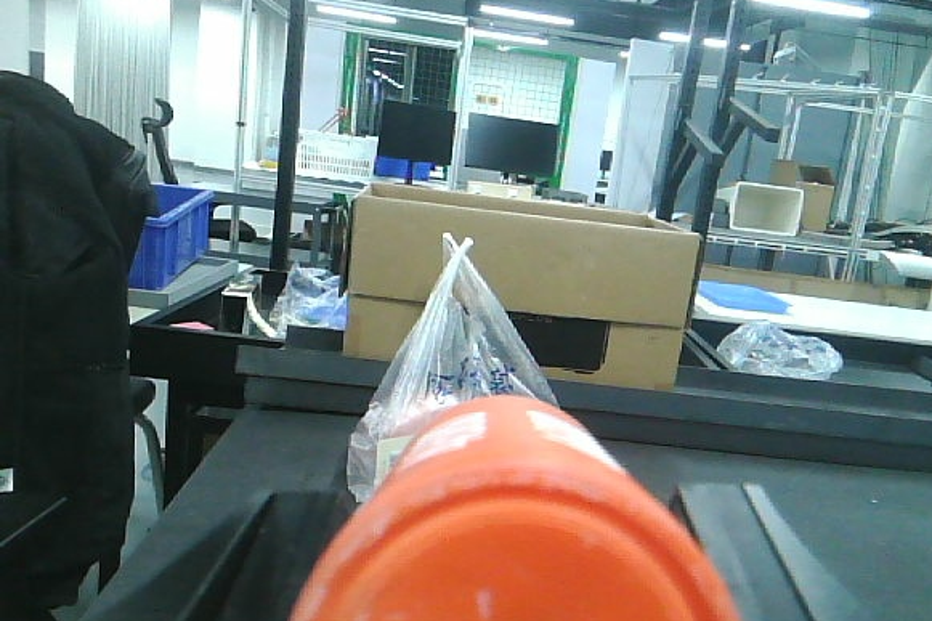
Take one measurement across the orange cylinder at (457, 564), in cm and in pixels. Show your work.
Physical size ≈ 3.8 cm
Opposite edges: (316, 564), (711, 564)
Apparent size = 711 - 316 = 395 px
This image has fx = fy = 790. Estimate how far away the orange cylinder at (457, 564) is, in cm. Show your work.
Depth = focal length * physical size / apparent size = 790 * 3.8 / 395 = 7.6 cm
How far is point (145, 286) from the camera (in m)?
1.51
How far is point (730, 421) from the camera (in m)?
1.06
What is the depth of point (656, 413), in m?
1.05
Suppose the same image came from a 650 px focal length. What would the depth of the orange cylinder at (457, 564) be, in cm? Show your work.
Depth = focal length * physical size / apparent size = 650 * 3.8 / 395 = 6.3 cm
